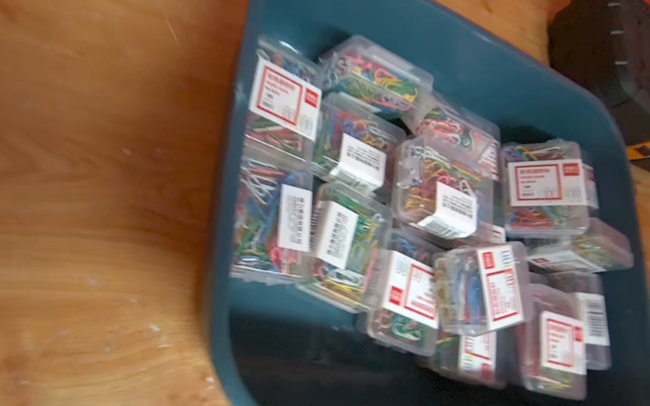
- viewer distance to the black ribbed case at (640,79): 44.2cm
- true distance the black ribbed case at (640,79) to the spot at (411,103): 29.9cm
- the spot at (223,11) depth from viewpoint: 26.1cm
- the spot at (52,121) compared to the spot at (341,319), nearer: the spot at (52,121)
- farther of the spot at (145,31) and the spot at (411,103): the spot at (411,103)
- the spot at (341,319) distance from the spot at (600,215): 25.4cm
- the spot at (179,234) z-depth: 21.4cm
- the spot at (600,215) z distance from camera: 37.8cm
